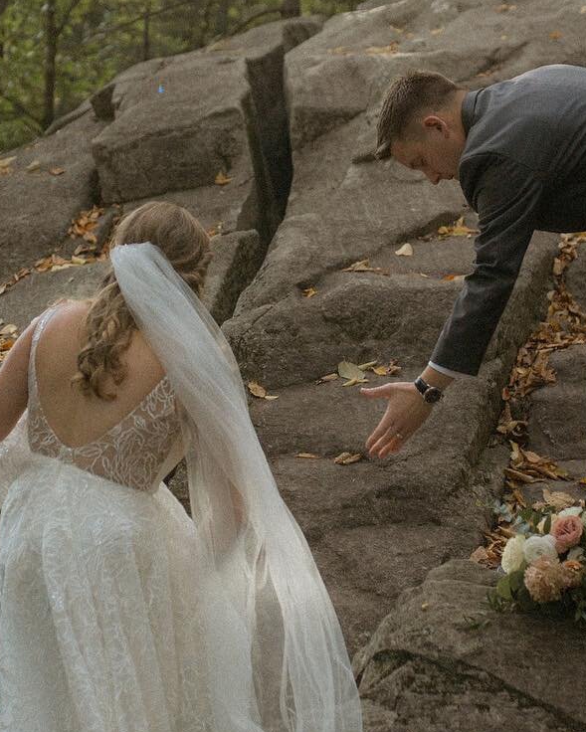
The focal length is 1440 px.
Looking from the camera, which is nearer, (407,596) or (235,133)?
(407,596)

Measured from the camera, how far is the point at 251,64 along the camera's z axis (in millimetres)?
10928

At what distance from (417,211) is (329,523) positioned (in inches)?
122

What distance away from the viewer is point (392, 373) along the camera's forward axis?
24.4 ft

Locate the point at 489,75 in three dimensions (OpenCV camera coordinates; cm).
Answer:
(136, -203, 1017)

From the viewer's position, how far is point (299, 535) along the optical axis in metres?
4.80

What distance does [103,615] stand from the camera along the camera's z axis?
4.62 m

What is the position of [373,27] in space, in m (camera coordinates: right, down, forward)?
(0.64, -2.72, 11.63)

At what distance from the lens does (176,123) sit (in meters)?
9.96

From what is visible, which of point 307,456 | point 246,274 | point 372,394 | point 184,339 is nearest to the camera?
point 184,339

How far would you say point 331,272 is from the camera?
830 centimetres

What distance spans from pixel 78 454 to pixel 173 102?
6034 mm

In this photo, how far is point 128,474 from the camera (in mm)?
4756

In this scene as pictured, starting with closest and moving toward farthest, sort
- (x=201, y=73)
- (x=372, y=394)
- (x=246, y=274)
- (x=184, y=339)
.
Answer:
(x=184, y=339)
(x=372, y=394)
(x=246, y=274)
(x=201, y=73)

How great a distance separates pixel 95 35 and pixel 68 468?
11.1 metres

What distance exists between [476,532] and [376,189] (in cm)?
339

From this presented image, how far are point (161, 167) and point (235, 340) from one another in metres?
2.62

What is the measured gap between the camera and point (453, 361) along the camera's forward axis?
5.41 m

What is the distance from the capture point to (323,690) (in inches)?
184

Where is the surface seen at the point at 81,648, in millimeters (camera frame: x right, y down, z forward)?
(-681, 909, 4585)

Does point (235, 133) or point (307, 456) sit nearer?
point (307, 456)

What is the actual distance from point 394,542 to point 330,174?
383cm

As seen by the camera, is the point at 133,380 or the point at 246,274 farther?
the point at 246,274
